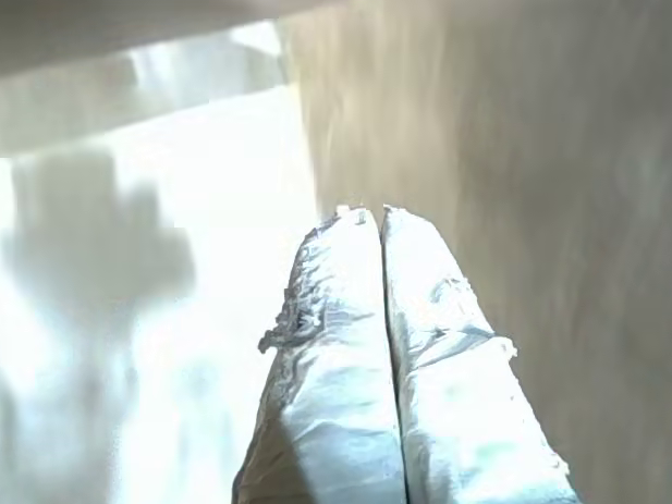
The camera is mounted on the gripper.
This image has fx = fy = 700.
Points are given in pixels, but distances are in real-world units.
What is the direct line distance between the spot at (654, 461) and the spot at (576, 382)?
~5.3 cm
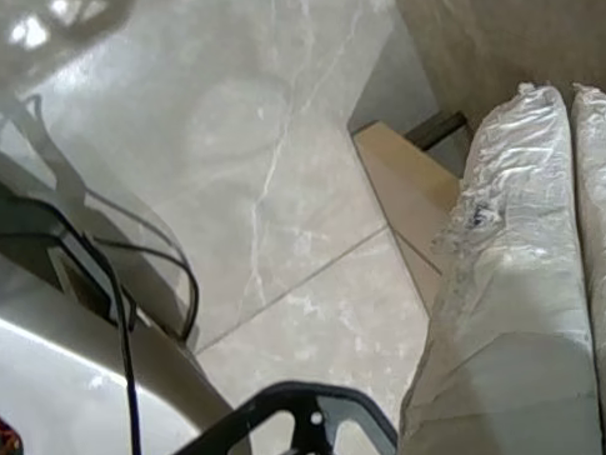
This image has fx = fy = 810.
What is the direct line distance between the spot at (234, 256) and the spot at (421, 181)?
~26.5 cm
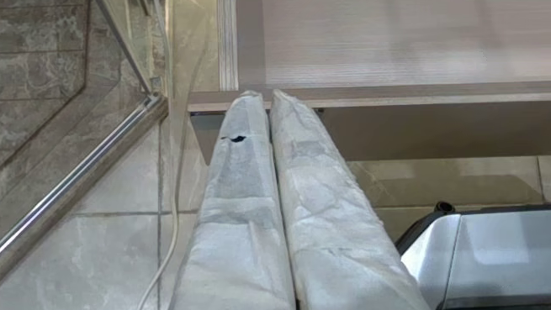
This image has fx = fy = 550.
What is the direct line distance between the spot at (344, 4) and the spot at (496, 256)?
~31.3 cm
